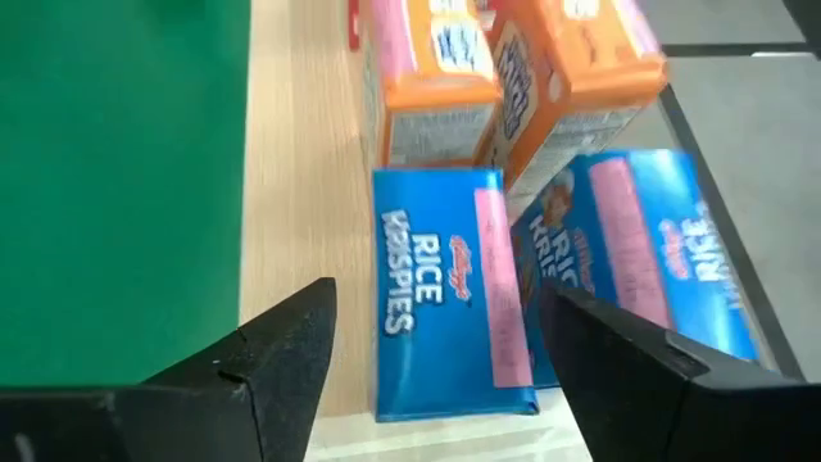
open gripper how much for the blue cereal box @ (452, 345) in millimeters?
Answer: 37 mm
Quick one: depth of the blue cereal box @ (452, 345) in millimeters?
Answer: 105 mm
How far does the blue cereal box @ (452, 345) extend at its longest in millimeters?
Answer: 67 mm
